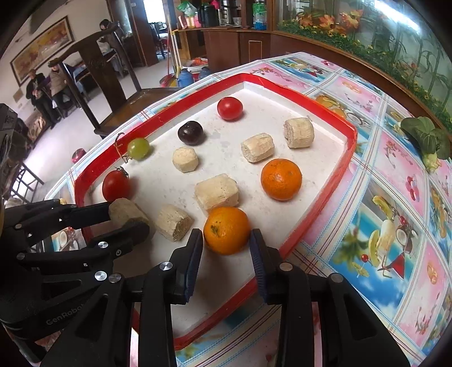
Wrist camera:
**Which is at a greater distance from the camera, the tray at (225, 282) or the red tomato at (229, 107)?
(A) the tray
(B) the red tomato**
(B) the red tomato

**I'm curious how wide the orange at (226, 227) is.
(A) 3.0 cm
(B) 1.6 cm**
(A) 3.0 cm

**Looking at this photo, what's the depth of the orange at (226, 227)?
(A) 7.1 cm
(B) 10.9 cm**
(B) 10.9 cm

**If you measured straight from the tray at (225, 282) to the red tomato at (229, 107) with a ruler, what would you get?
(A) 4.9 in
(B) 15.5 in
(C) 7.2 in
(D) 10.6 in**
(C) 7.2 in

